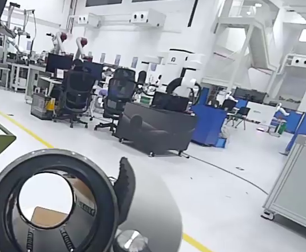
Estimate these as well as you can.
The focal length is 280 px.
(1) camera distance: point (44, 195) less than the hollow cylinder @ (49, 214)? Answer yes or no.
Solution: no
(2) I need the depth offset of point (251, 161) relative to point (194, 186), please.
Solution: Point (251, 161) is farther by 2.17 m.
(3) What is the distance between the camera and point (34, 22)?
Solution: Point (34, 22) sits about 6.38 m away.
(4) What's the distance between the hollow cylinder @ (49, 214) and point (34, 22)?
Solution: Roughly 6.76 m in a straight line.
